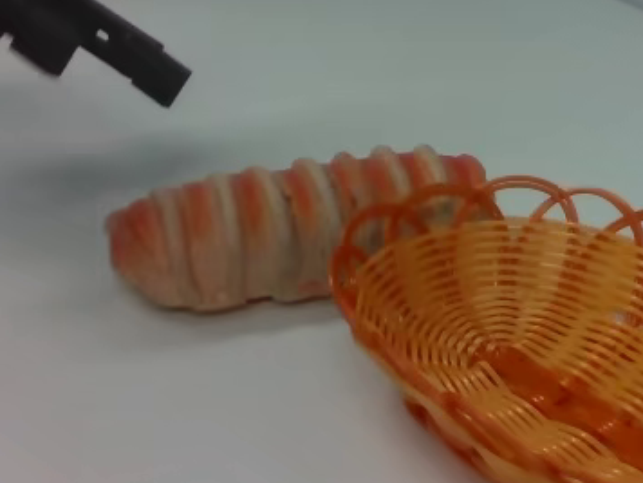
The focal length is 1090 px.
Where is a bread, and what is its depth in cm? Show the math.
Location: (282, 230)
Edges: (288, 167), (311, 298)
Size in pixels = √((311 − 288)² + (298 − 167)²) = 133 px
True size ≈ 4.9 cm
Depth = focal length × true size / size in pixels = 1090 × 4.9 / 133 = 40.2 cm
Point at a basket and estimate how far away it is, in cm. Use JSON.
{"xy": [605, 359], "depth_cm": 33.8}
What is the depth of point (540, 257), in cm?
36.5
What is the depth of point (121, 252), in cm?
36.9
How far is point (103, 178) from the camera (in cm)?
48.7
